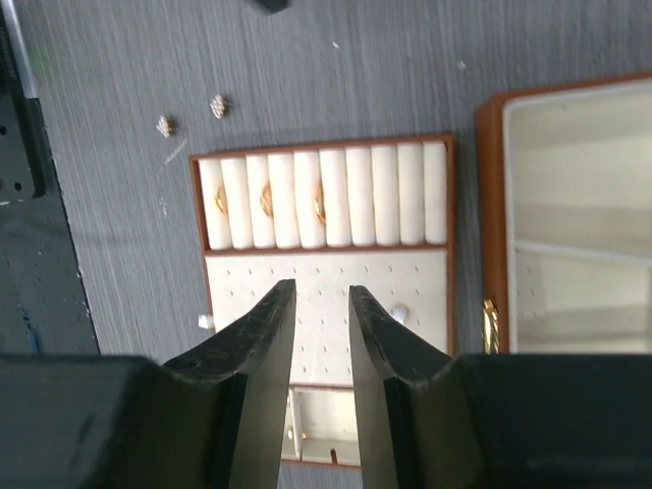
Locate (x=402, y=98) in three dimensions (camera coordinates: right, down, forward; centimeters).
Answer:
(4.4, -8.5, 23.1)

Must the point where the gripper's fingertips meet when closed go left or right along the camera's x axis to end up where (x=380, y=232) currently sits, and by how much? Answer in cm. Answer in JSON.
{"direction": "right", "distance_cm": 3.3}

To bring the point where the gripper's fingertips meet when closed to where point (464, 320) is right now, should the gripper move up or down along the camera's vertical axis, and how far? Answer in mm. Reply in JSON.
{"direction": "down", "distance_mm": 30}

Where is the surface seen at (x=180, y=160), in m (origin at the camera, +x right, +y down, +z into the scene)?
(-0.099, -0.057, 0.269)

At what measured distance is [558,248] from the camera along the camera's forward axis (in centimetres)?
19.8

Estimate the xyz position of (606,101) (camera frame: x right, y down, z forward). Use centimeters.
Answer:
(14.6, -7.4, 20.6)

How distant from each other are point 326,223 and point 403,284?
0.057 meters

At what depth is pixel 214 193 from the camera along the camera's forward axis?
0.244m

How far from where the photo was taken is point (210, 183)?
24.4cm

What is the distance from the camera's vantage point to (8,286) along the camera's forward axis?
320 mm

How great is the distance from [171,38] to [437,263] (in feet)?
0.713

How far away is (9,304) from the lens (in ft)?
1.059

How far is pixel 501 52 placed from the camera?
0.216 metres

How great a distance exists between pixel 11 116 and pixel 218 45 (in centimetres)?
16.2

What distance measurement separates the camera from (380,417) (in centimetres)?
6.1

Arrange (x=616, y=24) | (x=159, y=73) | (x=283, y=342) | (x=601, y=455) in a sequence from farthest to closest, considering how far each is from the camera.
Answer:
(x=159, y=73), (x=616, y=24), (x=283, y=342), (x=601, y=455)

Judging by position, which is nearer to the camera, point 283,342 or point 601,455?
point 601,455

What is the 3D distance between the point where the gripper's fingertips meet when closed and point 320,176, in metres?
0.100

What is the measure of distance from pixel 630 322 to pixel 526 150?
0.116 metres

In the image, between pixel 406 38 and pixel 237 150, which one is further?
pixel 237 150

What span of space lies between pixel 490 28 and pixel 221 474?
0.240 meters

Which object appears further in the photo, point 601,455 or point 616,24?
point 616,24

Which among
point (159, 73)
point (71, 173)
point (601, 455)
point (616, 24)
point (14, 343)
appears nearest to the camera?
point (601, 455)

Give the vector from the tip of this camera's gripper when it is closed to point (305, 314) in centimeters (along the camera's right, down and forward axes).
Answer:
(-1.1, 2.6, 9.9)

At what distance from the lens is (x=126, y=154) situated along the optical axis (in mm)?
277

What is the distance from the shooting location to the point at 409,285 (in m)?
0.231

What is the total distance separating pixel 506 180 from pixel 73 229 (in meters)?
0.299
